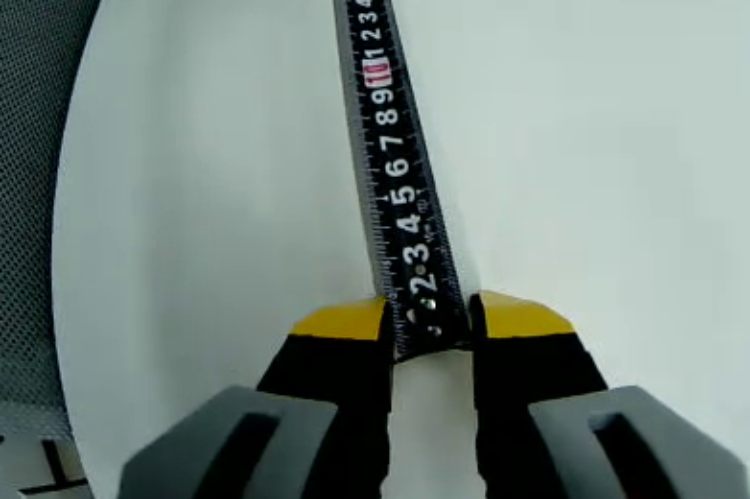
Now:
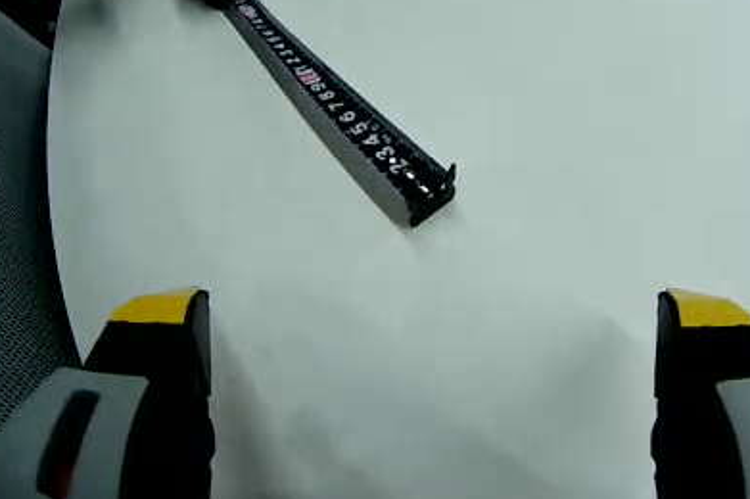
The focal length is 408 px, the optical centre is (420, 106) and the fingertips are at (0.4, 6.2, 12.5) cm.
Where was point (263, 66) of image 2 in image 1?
[334, 16]
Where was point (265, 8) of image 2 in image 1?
out of view
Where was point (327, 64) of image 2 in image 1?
[402, 55]
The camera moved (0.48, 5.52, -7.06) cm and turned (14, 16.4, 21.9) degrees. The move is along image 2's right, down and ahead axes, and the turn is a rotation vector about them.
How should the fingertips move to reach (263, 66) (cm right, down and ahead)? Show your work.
Same point in image 1: (334, 16)
Lens distortion: small
Corrected for the turn = (334, 16) rotated by (-14, -16.4, -21.9) degrees = (193, 177)
Shift in y = 177 − 66 = 111 px
Pixels from centre = 177 − 106 = 71 px
Depth = (focal length × move down − pixels from centre × move ahead) / shift = (408 × 5.52 − 71 × (-7.06)) / 111 = (2252.16 − (-501.26)) / 111 = 2753.42 / 111 = 24.8 cm
Right of the camera ≈ -10.1 cm
Down from the camera ≈ -2.6 cm
Offset = (right, down, depth) − fingertips = (-10.1, -2.6, 24.8) − (0.4, 6.2, 12.5) = (-10.5, -8.8, 12.3) cm
Is that point where the fingertips would close? no
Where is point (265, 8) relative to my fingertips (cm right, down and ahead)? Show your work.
Same point in image 1: out of view, so can't triangulate
Depth by eye ≈ 27.4 cm
Right of the camera ≈ -11.2 cm
Down from the camera ≈ -7.1 cm
Offset = (right, down, depth) − fingertips = (-11.2, -7.1, 27.4) − (0.4, 6.2, 12.5) = (-11.6, -13.3, 14.9) cm
Is that point where the fingertips would close? no
